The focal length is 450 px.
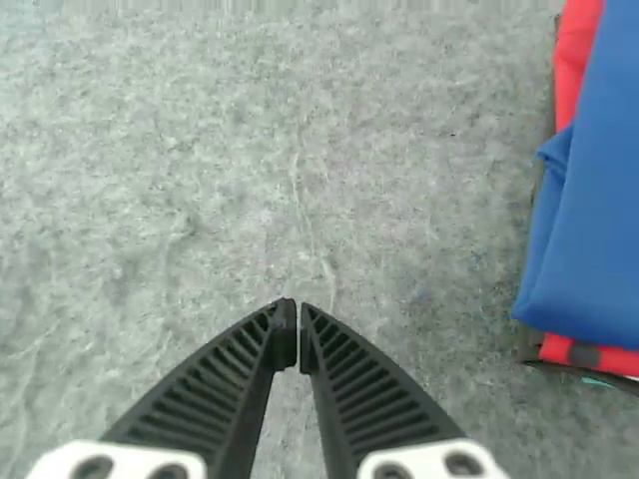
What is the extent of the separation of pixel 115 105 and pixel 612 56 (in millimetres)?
258

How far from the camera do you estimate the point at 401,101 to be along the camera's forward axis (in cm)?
24.9

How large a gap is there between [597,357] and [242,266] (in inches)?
6.12

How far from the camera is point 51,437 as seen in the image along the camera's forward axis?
0.204 meters

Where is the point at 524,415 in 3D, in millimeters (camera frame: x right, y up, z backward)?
(79, -71, -184)

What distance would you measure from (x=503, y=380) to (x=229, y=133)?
18.9 cm

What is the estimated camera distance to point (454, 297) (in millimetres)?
205

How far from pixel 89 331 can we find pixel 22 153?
127mm

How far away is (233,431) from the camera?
0.273ft

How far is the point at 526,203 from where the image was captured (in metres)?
0.218

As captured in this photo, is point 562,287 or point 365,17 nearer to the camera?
point 562,287

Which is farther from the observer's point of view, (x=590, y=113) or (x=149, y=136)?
(x=149, y=136)

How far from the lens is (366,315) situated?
207 mm

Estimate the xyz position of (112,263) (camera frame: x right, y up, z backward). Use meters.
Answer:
(-0.113, -0.012, -0.234)

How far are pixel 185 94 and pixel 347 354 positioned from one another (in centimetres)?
21.8

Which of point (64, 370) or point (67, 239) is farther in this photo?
point (67, 239)

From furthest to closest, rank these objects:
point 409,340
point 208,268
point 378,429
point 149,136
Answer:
point 149,136
point 208,268
point 409,340
point 378,429

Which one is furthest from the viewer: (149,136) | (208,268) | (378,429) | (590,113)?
(149,136)

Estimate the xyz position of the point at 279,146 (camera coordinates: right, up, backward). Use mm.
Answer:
(-28, 52, -249)

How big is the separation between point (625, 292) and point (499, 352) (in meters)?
0.080

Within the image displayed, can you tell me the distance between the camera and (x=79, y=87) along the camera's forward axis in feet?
0.934

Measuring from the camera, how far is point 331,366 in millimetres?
107

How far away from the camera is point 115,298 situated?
0.227 metres
